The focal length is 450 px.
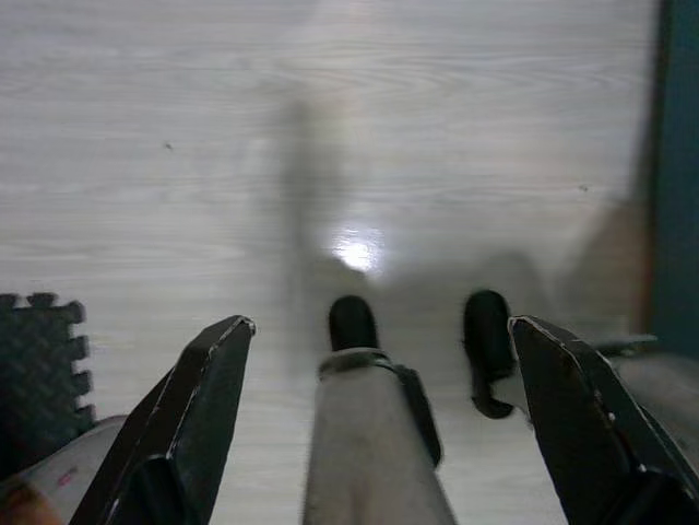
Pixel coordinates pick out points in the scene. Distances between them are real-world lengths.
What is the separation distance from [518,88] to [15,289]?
80.6 centimetres

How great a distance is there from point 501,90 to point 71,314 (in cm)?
71.9

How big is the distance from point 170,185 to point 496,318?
0.519 metres

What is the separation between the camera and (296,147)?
2.151 feet

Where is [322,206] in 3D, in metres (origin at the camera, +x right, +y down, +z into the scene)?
(-0.046, -0.079, 0.665)

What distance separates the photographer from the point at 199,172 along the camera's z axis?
25.92 inches

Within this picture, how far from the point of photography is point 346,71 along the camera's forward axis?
2.113 ft

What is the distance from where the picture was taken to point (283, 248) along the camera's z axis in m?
0.671

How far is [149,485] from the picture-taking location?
0.218ft

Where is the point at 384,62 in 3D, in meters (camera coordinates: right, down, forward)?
(0.046, -0.281, 0.637)

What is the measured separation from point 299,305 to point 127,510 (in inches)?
24.44

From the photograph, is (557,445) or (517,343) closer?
(557,445)

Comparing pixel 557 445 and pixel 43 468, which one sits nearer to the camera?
pixel 557 445

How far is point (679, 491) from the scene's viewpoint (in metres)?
0.065

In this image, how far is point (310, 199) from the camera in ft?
2.179

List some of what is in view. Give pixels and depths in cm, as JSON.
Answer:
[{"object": "dark foam mat", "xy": [38, 362], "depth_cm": 66.1}]

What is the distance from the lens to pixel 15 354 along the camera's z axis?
25.85 inches

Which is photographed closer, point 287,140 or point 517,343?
point 517,343
